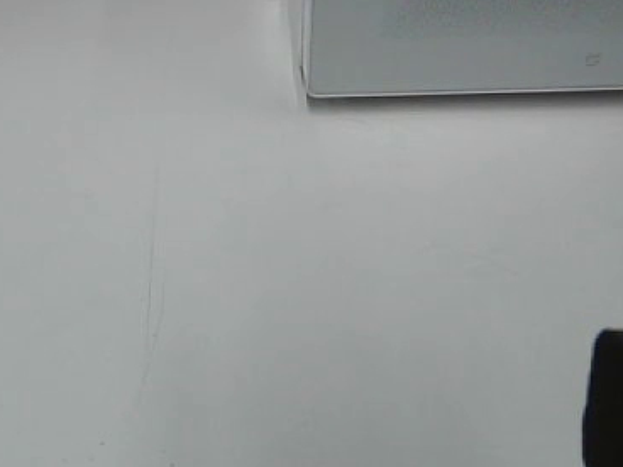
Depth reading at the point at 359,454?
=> 399 mm
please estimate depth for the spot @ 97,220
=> 479 mm
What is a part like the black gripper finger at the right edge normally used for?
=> Grasping objects
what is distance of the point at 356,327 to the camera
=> 441 mm
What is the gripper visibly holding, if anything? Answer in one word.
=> Nothing
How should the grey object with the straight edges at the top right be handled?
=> Hold it gently by its edges to avoid scratching its face.
